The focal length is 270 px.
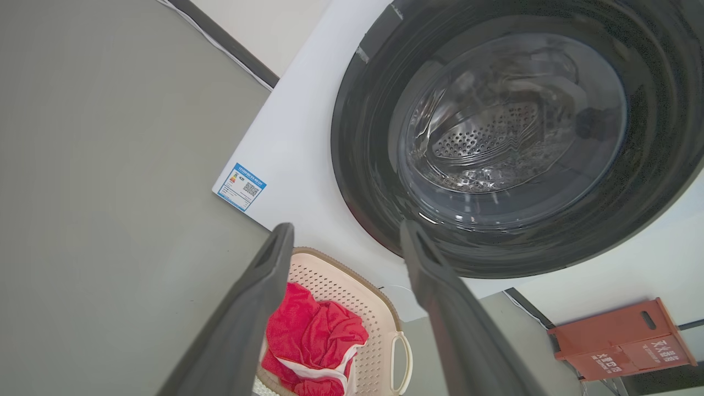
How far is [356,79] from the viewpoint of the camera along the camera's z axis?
0.36 metres

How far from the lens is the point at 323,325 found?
536 mm

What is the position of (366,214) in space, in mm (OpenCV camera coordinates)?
(33, 44, 503)

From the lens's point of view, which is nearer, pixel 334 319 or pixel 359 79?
pixel 359 79

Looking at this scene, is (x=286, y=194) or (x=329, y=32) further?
(x=286, y=194)

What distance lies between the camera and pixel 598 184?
39.3 cm

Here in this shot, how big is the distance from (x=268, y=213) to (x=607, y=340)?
1.30 meters

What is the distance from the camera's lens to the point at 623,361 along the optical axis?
94.2 cm

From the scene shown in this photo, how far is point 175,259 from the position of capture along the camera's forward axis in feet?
1.63

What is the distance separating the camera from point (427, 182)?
0.48m

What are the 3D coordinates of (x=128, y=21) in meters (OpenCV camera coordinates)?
(-0.635, -0.493, 0.756)

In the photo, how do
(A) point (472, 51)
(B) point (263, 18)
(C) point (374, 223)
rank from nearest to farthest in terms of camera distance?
1. (A) point (472, 51)
2. (C) point (374, 223)
3. (B) point (263, 18)

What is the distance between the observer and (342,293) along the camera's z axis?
0.57 metres

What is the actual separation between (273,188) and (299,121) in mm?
172

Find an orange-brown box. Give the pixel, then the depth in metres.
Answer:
(621,338), 0.927 metres

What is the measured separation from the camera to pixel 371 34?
0.32m

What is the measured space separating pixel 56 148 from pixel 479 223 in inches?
30.80

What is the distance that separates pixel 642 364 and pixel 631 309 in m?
0.20

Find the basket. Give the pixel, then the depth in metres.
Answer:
[335, 278], 0.568 metres
